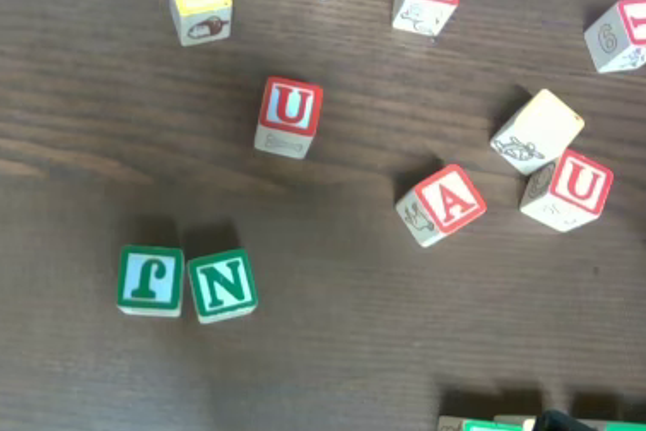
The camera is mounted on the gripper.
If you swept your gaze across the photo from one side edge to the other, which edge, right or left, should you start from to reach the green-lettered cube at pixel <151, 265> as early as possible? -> left
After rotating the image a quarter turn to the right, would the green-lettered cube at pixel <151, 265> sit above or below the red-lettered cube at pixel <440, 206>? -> above
